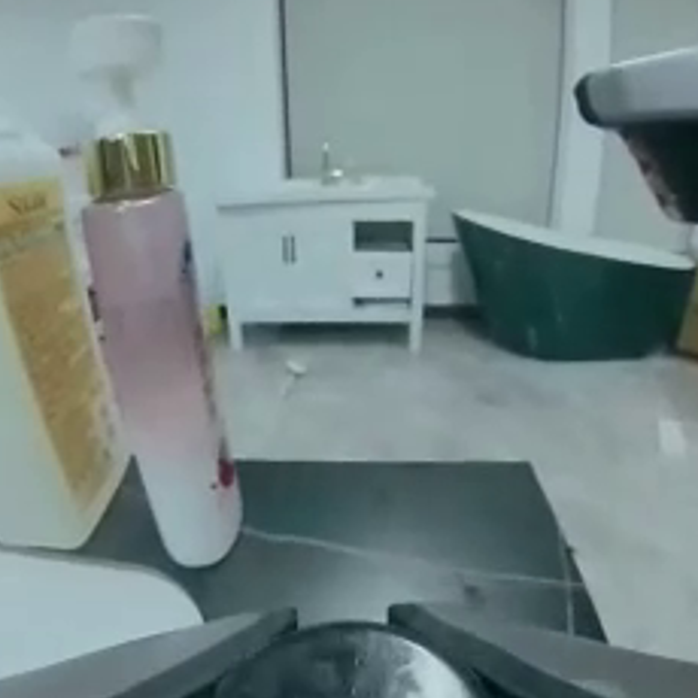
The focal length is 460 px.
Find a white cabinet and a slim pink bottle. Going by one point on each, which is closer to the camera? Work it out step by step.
White cabinet: at (329, 256), depth ~ 222.1 cm
Slim pink bottle: at (159, 371), depth ~ 18.9 cm
Comparison: 18.9 < 222.1
Closer: slim pink bottle
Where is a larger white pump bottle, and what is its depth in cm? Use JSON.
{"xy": [4, 326], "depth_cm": 18.3}
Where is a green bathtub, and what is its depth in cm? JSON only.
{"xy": [581, 280], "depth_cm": 181.6}
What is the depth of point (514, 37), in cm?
213.7
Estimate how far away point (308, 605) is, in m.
0.216
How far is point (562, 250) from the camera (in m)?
1.781
